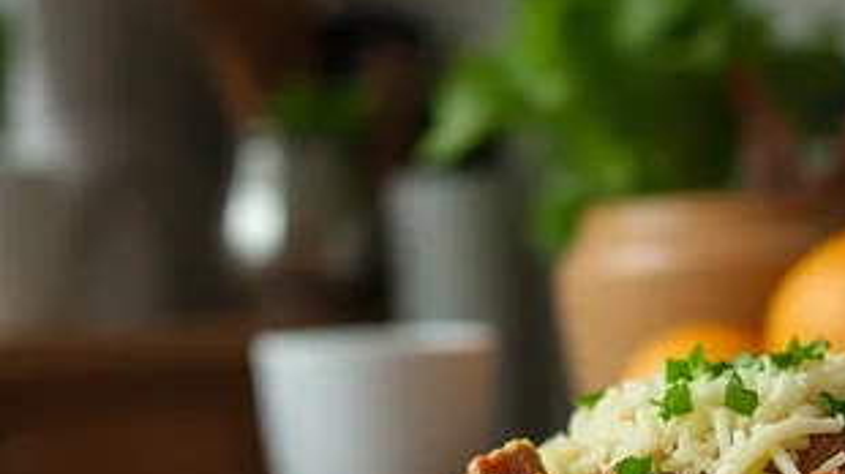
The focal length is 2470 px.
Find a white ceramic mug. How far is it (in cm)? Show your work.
Pixel: (372, 418)
Opposite edges: (268, 467), (494, 358)
Span in pixels = √((494 - 268)² + (467 - 358)²) = 251 px
Physical span ≈ 9.3 cm
Depth = focal length × physical span / span in pixels = 2470 × 9.3 / 251 = 91.5 cm
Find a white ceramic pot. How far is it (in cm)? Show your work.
Pixel: (462, 265)
Opposite edges: (426, 170), (524, 431)
Span in pixels = √((524 - 426)² + (431 - 170)²) = 279 px
Physical span ≈ 13.7 cm
Depth = focal length × physical span / span in pixels = 2470 × 13.7 / 279 = 121.3 cm
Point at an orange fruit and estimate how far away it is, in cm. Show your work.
Pixel: (688, 341)
Opposite edges: (625, 363), (756, 333)
Span in pixels = √((756 - 625)² + (363 - 333)²) = 134 px
Physical span ≈ 4.5 cm
Depth = focal length × physical span / span in pixels = 2470 × 4.5 / 134 = 82.9 cm
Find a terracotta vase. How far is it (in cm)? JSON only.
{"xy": [682, 268], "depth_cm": 93.8}
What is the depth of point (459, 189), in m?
1.194
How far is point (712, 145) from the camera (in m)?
1.003
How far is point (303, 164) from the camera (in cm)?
116.1
